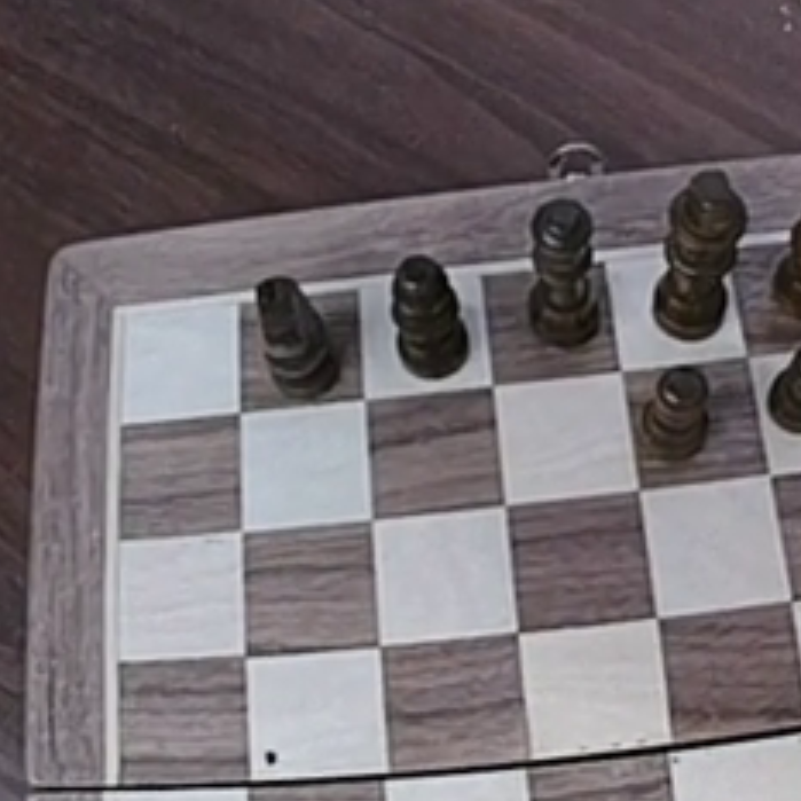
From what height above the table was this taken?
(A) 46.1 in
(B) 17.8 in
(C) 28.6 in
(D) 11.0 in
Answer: (D)
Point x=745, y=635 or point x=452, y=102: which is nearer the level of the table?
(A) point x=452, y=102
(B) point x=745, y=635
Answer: (A)
